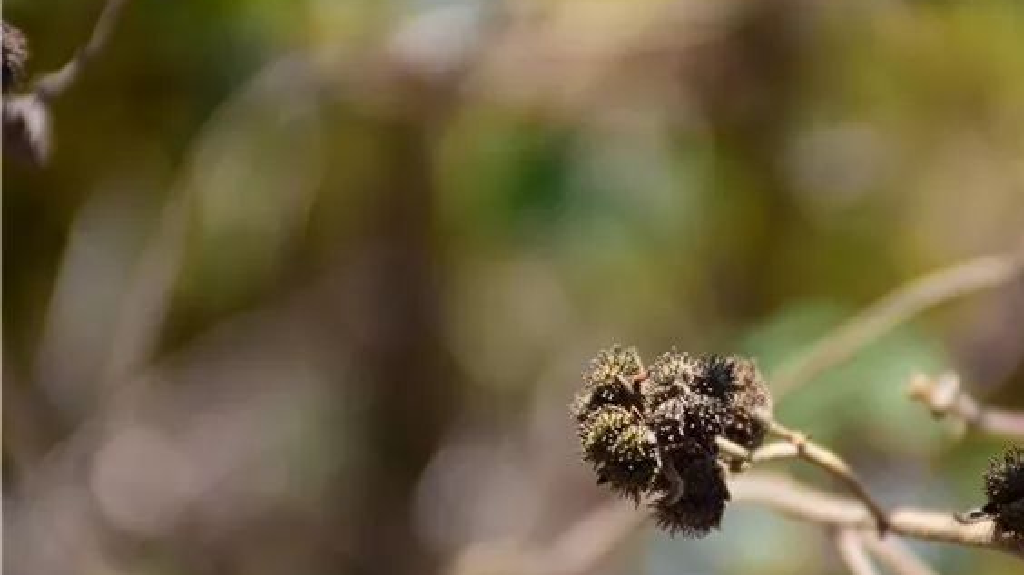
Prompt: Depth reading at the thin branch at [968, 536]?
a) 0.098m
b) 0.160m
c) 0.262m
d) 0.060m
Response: c

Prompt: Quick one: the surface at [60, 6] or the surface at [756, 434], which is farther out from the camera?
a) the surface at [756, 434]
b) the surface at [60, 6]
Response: b

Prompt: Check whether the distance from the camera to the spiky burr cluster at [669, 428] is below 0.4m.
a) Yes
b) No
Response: a

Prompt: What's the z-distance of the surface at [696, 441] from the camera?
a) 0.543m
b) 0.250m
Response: b

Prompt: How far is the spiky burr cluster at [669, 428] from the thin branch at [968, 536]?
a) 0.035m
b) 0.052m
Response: a

